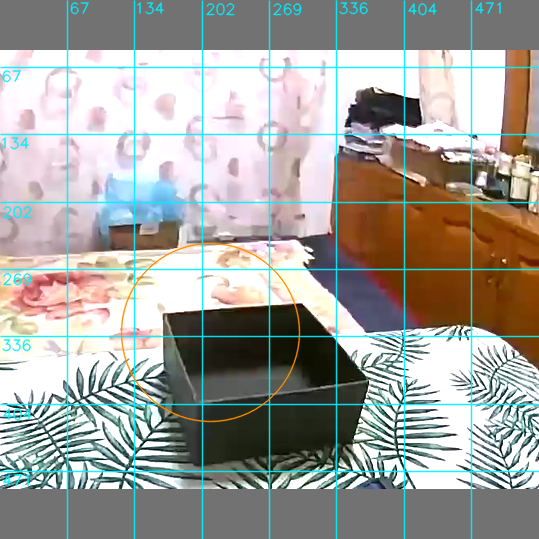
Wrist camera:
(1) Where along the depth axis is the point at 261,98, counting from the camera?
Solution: 2.22 m.
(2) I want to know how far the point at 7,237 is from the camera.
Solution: 1.99 m.
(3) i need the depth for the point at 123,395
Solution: 0.38 m.
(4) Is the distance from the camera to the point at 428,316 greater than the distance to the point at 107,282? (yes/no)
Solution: Yes.
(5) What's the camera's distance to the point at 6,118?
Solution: 1.83 m.
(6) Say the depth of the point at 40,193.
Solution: 2.00 m.
